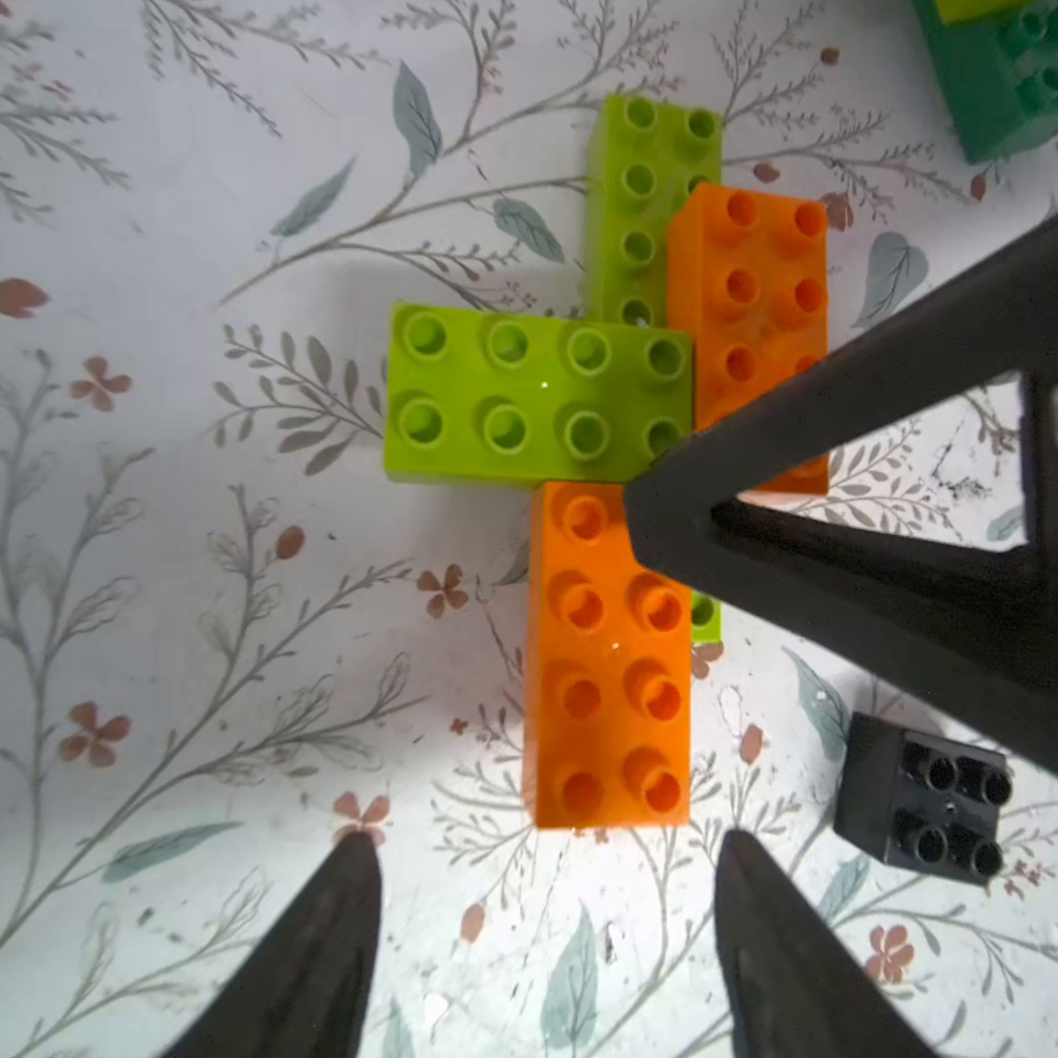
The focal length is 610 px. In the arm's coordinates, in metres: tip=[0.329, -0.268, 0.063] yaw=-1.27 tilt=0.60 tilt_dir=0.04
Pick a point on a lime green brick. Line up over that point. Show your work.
Lime green brick: pixel (522, 398)
Going straight down, the gripper lands at: (537, 812)
Error right in the image ≈ -0.003 m
Error up in the image ≈ 0.075 m
Image right, in the arm's axes = (cos(yaw), sin(yaw)) = (cos(-1.27), sin(-1.27)) = (0.296, -0.955)
Image up, in the arm's axes = (-sin(yaw), cos(yaw)) = (0.955, 0.296)
Move = error right · image right + error up · image up = -0.003 · (0.296, -0.955) + 0.075 · (0.955, 0.296) = (0.071, 0.025) m
Goal = tip + move = (0.329, -0.268) + (0.071, 0.025) = (0.400, -0.243) m
Length of the move = √(0.071² + 0.025²) = 0.075 m
Lined up already (within 0.02 m)? 0.075 ≥ 0.02, so no
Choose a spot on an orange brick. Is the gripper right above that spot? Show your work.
Orange brick: pixel (608, 624)
Going straight down, the gripper lands at: (537, 812)
Error right in the image ≈ 0.014 m
Error up in the image ≈ 0.032 m
Image right, in the arm's axes = (cos(yaw), sin(yaw)) = (cos(-1.27), sin(-1.27)) = (0.296, -0.955)
Image up, in the arm's axes = (-sin(yaw), cos(yaw)) = (0.955, 0.296)
Move = error right · image right + error up · image up = 0.014 · (0.296, -0.955) + 0.032 · (0.955, 0.296) = (0.035, -0.004) m
Goal = tip + move = (0.329, -0.268) + (0.035, -0.004) = (0.364, -0.272) m
Length of the move = √(0.035² + (-0.004)²) = 0.035 m
Lined up (within 0.02 m)? 0.035 ≥ 0.02, so no
